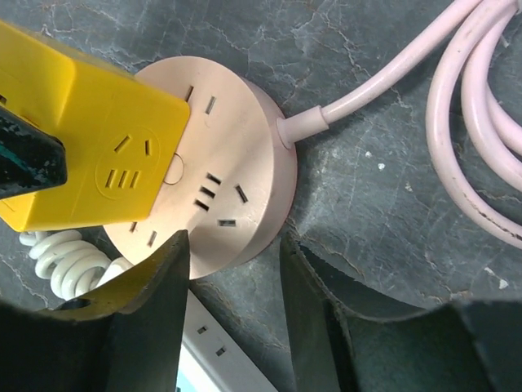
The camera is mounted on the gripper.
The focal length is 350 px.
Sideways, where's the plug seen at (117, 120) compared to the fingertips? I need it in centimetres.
Laterally, the plug seen at (117, 120) lies away from the gripper tips by 4.1 centimetres left.
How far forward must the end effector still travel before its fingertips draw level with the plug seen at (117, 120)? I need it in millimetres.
Projected onto the approach axis, the distance from the fingertips to the plug seen at (117, 120) comes to 16 millimetres.
